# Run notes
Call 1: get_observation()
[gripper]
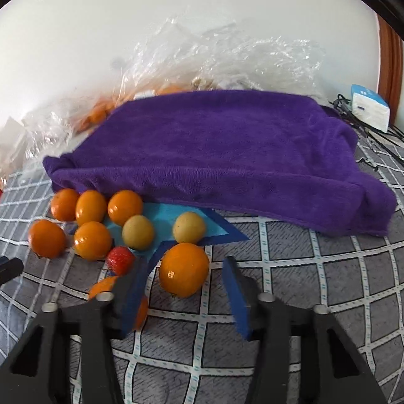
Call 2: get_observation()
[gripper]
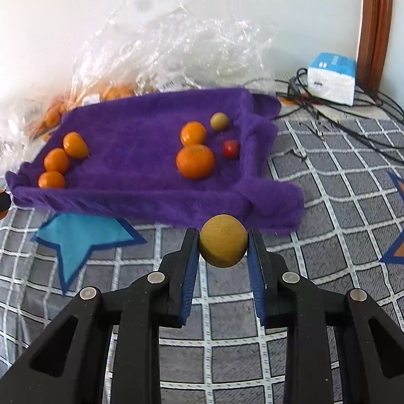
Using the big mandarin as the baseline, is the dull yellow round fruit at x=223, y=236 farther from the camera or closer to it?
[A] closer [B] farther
A
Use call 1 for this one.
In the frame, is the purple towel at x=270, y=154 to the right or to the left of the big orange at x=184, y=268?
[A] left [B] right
B
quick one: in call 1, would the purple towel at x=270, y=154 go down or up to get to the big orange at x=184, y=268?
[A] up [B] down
B
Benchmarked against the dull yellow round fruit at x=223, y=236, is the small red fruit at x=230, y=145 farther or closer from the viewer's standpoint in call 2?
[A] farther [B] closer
A
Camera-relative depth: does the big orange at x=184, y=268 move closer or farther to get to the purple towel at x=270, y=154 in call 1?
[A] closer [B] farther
B
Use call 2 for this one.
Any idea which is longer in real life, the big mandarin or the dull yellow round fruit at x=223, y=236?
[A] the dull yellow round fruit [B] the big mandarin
B
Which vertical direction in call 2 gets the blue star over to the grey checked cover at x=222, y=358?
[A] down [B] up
A
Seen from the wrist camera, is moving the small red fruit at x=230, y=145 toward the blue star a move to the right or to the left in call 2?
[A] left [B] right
A
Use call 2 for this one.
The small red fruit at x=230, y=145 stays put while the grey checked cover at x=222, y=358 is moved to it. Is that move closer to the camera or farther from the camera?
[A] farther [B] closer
A
